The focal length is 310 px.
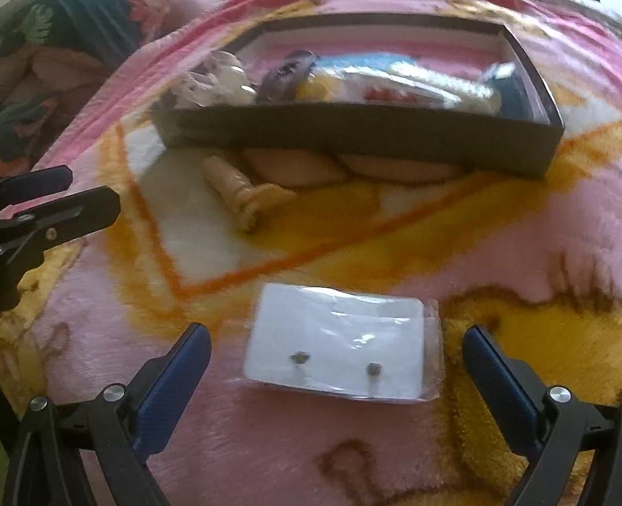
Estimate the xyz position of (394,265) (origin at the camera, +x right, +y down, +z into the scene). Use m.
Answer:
(0.038, 0.006, 0.139)

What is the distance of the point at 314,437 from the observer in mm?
100

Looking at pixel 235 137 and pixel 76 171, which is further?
pixel 76 171

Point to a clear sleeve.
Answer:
(339, 350)

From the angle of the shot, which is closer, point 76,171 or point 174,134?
point 174,134

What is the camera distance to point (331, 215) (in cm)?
16.4

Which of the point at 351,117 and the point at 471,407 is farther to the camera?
the point at 351,117

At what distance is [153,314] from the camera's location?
143 millimetres

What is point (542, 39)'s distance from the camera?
26.2cm

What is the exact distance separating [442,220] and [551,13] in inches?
25.35

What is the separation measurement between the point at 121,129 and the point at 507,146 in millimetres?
414

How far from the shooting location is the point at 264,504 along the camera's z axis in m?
0.089

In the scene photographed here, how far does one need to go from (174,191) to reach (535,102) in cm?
26.7

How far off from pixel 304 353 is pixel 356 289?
0.041 metres

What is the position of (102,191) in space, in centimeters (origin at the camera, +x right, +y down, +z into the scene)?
(-9.3, -2.6, 11.4)

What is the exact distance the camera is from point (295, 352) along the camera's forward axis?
10.8 cm

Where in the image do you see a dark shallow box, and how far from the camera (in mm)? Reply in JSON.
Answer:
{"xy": [355, 135], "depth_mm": 176}

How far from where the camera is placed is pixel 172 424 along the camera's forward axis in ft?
0.264

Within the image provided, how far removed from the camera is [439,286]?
12.9 cm

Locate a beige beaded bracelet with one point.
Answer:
(232, 189)
